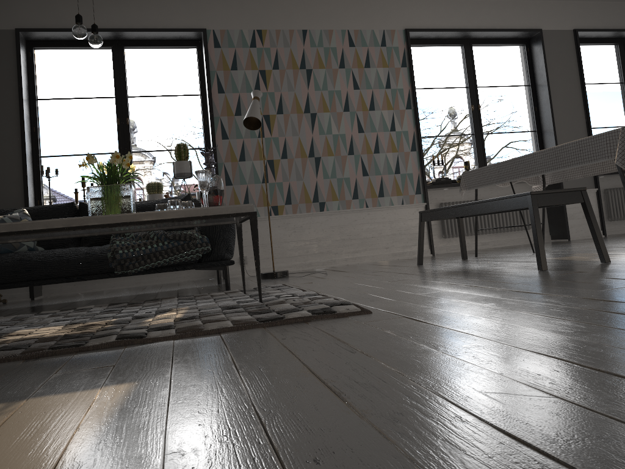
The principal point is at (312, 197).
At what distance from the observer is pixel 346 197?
590 centimetres

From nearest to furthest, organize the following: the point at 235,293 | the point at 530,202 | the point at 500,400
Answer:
1. the point at 500,400
2. the point at 530,202
3. the point at 235,293

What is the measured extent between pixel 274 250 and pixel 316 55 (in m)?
2.20

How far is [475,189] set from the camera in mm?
4782

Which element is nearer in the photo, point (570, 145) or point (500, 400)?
point (500, 400)

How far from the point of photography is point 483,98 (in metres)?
41.8

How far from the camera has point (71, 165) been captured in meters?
34.3

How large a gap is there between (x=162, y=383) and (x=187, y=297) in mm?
2178

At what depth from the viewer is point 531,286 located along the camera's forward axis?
7.83 ft

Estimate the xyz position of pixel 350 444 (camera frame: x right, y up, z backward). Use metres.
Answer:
(0.05, -0.35, -0.77)

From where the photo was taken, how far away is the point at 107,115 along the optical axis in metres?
35.1

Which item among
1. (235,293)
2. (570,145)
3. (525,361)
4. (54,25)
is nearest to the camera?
(525,361)

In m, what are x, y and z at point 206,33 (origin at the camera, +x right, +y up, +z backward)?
(-1.12, 1.73, -5.69)

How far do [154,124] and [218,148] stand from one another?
3188 centimetres

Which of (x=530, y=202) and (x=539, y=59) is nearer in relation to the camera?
(x=530, y=202)

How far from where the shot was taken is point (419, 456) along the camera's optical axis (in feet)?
2.34

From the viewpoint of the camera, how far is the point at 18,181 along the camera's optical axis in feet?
16.9

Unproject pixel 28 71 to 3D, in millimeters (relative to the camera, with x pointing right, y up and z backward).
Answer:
(-2866, 1269, -5448)

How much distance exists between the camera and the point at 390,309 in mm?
2094

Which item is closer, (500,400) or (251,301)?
(500,400)

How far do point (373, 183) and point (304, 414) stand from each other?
5.13 metres

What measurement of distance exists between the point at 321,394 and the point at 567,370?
47 centimetres

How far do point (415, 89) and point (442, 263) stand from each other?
95.8 inches
